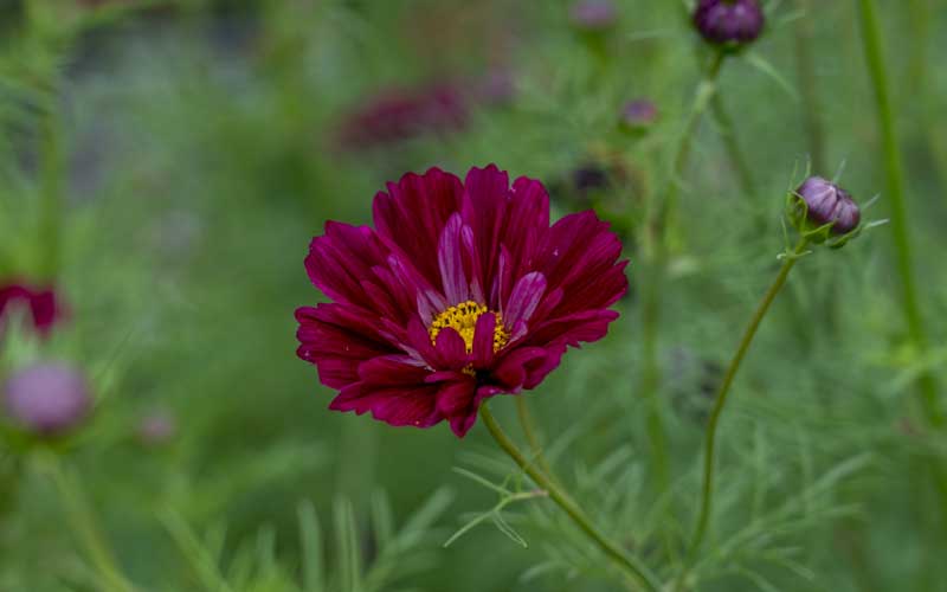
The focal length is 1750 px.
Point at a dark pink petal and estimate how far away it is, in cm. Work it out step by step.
Position in the image: (418, 217)
Edge pixels: (410, 261), (427, 171)
Size in the image = √((427 − 410)² + (261 − 171)²) = 92 px
Real size ≈ 1.9 cm
Distance from the camera = focal length × real size / size in the image = 1750 × 1.9 / 92 = 36.1 cm
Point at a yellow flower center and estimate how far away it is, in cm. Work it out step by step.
Position in the image: (468, 325)
Edge pixels: (435, 319), (508, 332)
Size in the image = √((508 − 435)² + (332 − 319)²) = 74 px
Real size ≈ 1.6 cm
Distance from the camera = focal length × real size / size in the image = 1750 × 1.6 / 74 = 37.8 cm
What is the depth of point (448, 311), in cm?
36.5
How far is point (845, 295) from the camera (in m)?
0.539
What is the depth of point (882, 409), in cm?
50.2
